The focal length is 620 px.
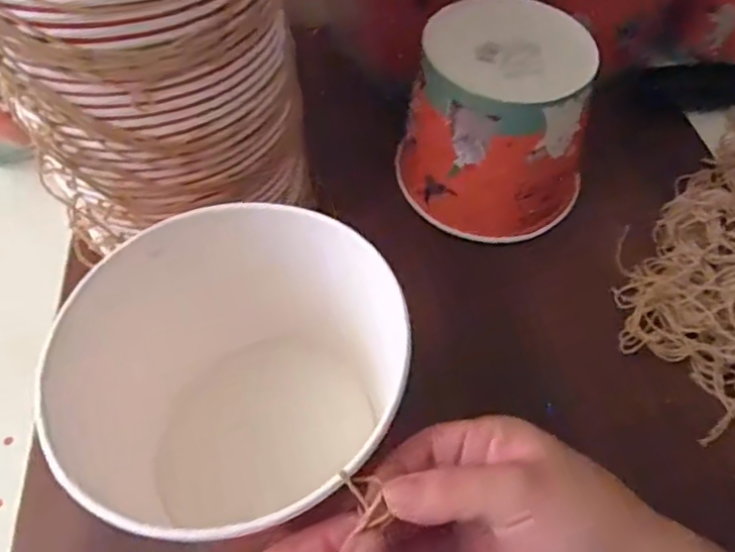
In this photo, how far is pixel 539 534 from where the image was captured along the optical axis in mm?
251

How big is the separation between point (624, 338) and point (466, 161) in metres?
0.175

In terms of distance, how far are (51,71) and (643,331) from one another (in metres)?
0.401

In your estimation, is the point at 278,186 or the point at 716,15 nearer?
the point at 278,186

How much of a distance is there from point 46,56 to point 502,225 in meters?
0.309

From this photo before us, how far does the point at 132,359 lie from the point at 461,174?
0.249 m

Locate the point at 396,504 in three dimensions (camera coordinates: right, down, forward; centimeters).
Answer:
(1.4, 9.1, 26.5)

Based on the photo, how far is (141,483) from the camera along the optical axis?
33.2 centimetres

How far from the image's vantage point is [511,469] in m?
0.259

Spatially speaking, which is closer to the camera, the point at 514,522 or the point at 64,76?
the point at 514,522

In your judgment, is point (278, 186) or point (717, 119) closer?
point (278, 186)

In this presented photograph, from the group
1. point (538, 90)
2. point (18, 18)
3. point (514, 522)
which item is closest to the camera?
point (514, 522)

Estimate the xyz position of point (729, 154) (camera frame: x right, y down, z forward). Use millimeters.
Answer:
(337, -111, 525)

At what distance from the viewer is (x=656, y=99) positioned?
565 millimetres

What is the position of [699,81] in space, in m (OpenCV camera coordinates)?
(0.328, -0.192, 0.554)

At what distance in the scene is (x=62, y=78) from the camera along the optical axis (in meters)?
0.318

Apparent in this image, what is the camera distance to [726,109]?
55.3cm

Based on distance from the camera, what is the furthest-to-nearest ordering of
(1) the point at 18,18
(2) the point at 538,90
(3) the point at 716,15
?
(3) the point at 716,15 → (2) the point at 538,90 → (1) the point at 18,18

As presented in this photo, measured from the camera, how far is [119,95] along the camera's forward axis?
0.326 meters

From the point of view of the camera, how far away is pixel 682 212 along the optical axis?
0.461m

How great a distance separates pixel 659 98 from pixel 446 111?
0.920ft

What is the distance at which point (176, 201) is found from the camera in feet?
1.283

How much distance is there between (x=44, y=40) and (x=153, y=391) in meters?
0.176
